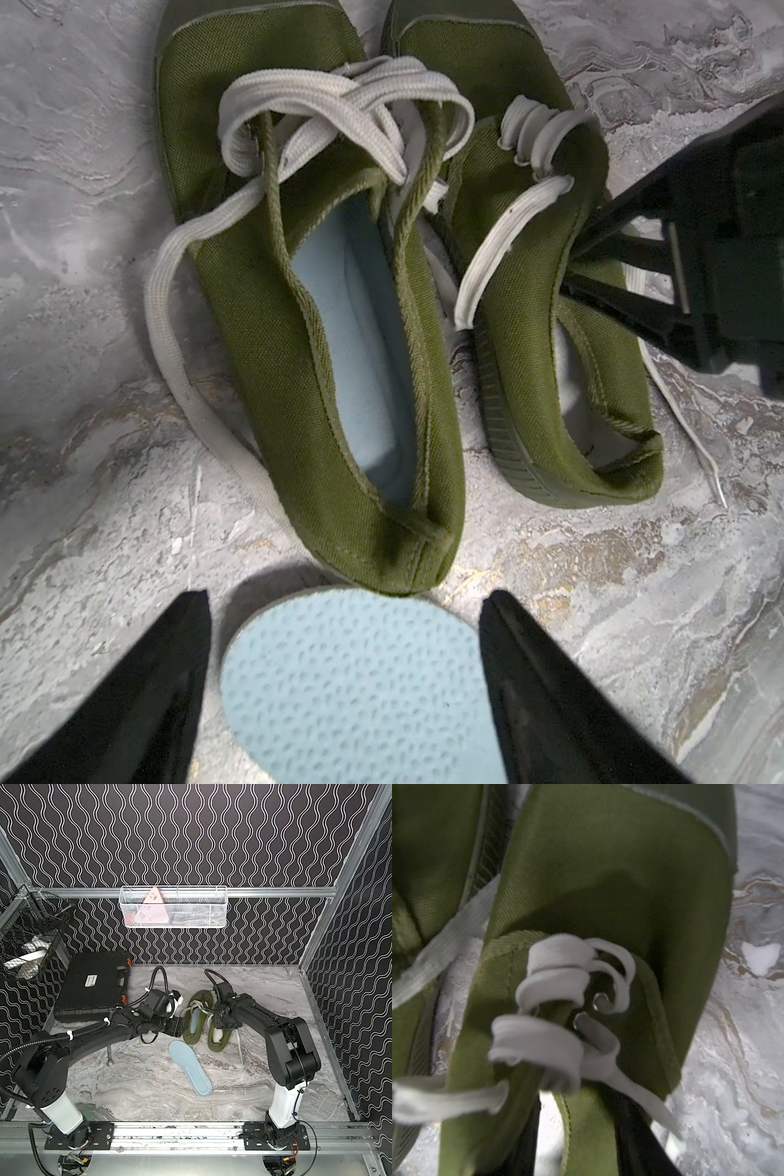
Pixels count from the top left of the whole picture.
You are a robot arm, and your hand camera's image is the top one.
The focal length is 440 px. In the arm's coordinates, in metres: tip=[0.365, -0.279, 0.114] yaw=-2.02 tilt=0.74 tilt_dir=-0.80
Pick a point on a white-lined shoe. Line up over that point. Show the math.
White-lined shoe: pixel (531, 306)
Spot straight below the gripper: (280, 548)
Offset right in the picture ≈ 0.090 m
Offset up in the picture ≈ 0.090 m
Picture right, in the arm's axes = (cos(yaw), sin(yaw)) = (cos(-2.02), sin(-2.02)) = (-0.434, -0.901)
Picture up, in the arm's axes = (-sin(yaw), cos(yaw)) = (0.901, -0.434)
Move = offset right × picture right + offset up × picture up = 0.090 × (-0.434, -0.901) + 0.090 × (0.901, -0.434) = (0.042, -0.120) m
Target = tip + move = (0.365, -0.279) + (0.042, -0.120) = (0.407, -0.399) m
Length of the move = √(0.042² + (-0.120)²) = 0.127 m
Lined up before the move (within 0.02 m)? 0.127 ≥ 0.02, so no
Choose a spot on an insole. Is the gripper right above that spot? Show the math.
Insole: pixel (356, 685)
Spot straight below the gripper: (280, 548)
Offset right in the picture ≈ 0.034 m
Offset up in the picture ≈ -0.055 m
Picture right, in the arm's axes = (cos(yaw), sin(yaw)) = (cos(-2.02), sin(-2.02)) = (-0.434, -0.901)
Picture up, in the arm's axes = (-sin(yaw), cos(yaw)) = (0.901, -0.434)
Move = offset right × picture right + offset up × picture up = 0.034 × (-0.434, -0.901) + (-0.055) × (0.901, -0.434) = (-0.064, -0.007) m
Target = tip + move = (0.365, -0.279) + (-0.064, -0.007) = (0.301, -0.286) m
Length of the move = √((-0.064)² + (-0.007)²) = 0.064 m
Lined up (within 0.02 m)? 0.064 ≥ 0.02, so no
